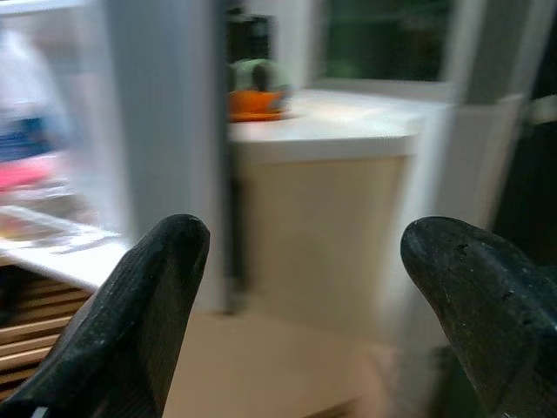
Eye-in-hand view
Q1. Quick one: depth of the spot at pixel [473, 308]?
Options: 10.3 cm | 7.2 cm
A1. 7.2 cm

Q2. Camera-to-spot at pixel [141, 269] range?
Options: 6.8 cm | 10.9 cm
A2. 6.8 cm

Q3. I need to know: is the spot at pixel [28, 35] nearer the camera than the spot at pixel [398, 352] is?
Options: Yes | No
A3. Yes

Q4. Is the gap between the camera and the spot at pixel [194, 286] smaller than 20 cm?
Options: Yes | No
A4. Yes

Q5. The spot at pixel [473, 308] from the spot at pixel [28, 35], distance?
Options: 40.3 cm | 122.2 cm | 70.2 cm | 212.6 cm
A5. 40.3 cm

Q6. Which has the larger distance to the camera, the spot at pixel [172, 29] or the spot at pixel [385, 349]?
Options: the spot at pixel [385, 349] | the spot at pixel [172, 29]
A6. the spot at pixel [385, 349]

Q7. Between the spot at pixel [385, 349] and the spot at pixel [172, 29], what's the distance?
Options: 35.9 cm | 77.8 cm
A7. 77.8 cm

